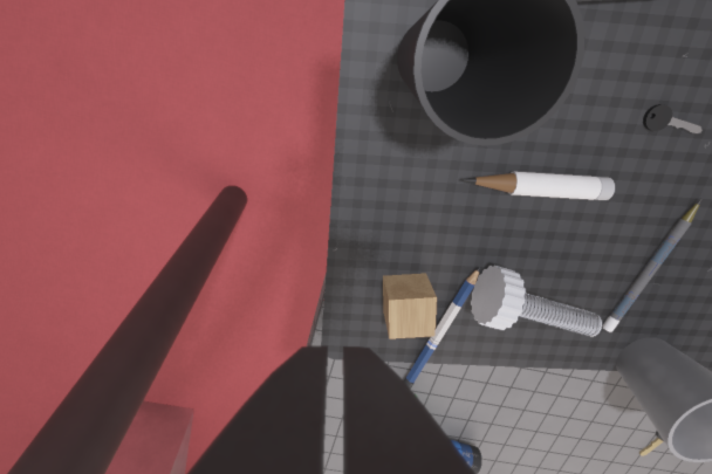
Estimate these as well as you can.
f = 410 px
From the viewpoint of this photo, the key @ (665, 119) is 0.292 metres away.
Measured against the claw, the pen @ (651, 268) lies right.
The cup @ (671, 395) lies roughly 0.364 metres from the fingertips.
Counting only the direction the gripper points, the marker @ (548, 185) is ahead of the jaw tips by 0.214 metres.
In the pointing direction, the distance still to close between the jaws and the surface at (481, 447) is 0.233 metres.
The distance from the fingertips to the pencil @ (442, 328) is 0.288 metres.
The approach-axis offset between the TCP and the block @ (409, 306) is 0.192 metres.
